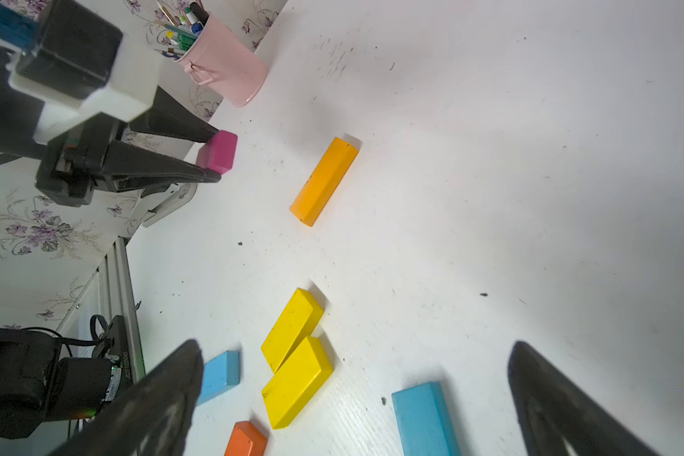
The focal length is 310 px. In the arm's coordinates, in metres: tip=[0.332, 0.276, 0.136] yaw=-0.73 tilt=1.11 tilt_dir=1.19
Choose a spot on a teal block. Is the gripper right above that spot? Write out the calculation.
Teal block: pixel (426, 428)
Spot straight below the gripper: (470, 370)
Error right in the image ≈ -0.027 m
Error up in the image ≈ -0.028 m
Image right, in the arm's axes = (cos(yaw), sin(yaw)) = (cos(-0.73), sin(-0.73)) = (0.745, -0.667)
Image up, in the arm's axes = (-sin(yaw), cos(yaw)) = (0.667, 0.745)
Move = error right × image right + error up × image up = -0.027 × (0.745, -0.667) + (-0.028) × (0.667, 0.745) = (-0.039, -0.003) m
New position = tip + move = (0.332, 0.276) + (-0.039, -0.003) = (0.293, 0.273) m
Length of the move = √((-0.039)² + (-0.003)²) = 0.039 m
Lined up (within 0.02 m)? 0.039 ≥ 0.02, so no
